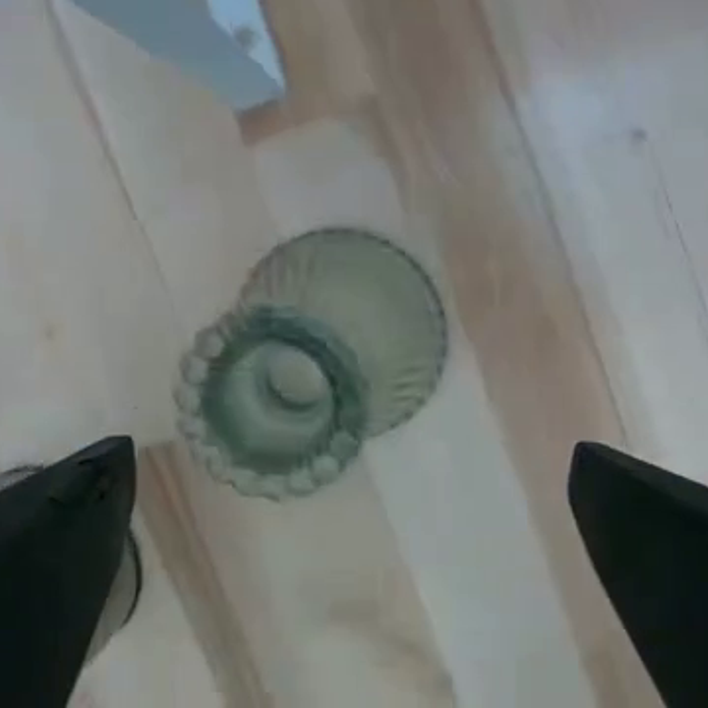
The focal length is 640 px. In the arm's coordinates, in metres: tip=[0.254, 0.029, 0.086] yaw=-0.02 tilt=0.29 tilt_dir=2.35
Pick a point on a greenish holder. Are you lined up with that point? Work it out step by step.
Greenish holder: pixel (305, 364)
Where the gripper would land: (370, 433)
Gap right in the picture ≈ -0.013 m
Gap up in the picture ≈ 0.014 m
Picture right, in the arm's axes = (cos(yaw), sin(yaw)) = (cos(-0.02), sin(-0.02)) = (1.000, -0.020)
Picture up, in the arm's axes = (-sin(yaw), cos(yaw)) = (0.020, 1.000)
Move = gap right × picture right + gap up × picture up = -0.013 × (1.000, -0.020) + 0.014 × (0.020, 1.000) = (-0.013, 0.014) m
New position = tip + move = (0.254, 0.029) + (-0.013, 0.014) = (0.241, 0.043) m
Distance to move = √((-0.013)² + 0.014²) = 0.019 m
Lined up (within 0.02 m)? 0.019 < 0.02, so yes
